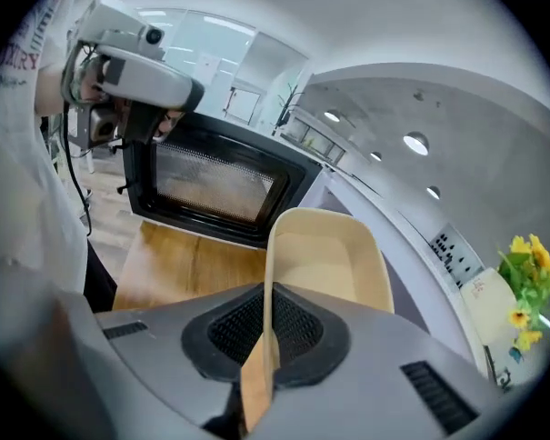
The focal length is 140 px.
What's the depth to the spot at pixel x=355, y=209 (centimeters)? It's roughly 16.5cm from the lens.
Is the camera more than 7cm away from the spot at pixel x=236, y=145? yes
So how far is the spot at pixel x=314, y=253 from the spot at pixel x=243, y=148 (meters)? roughly 0.168m
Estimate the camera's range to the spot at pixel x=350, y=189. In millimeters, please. Close to 176mm.
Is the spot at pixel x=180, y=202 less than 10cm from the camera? no
